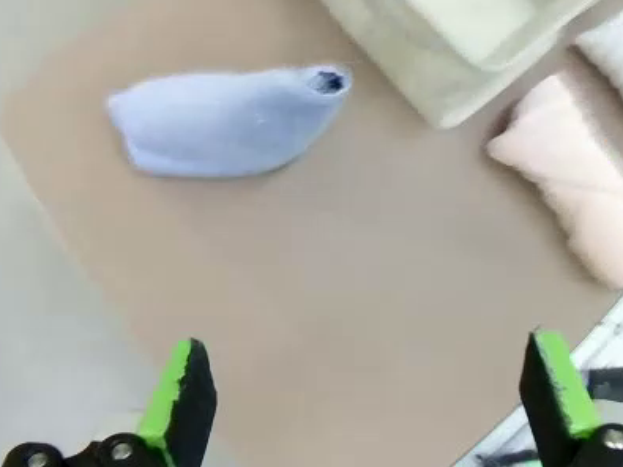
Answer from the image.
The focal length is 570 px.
d(the blue cone near (227, 119), pixel (466, 437)): 0.391m.
the blue cone near (227, 119) distance to camera: 0.444m.
pixel (22, 423) distance from lens: 1.332m.
front-most of pixel (74, 403), pixel (518, 150): Pixel (518, 150).
distance pixel (74, 403) to pixel (73, 407): 0.014m.
camera range to pixel (540, 310): 0.569m.
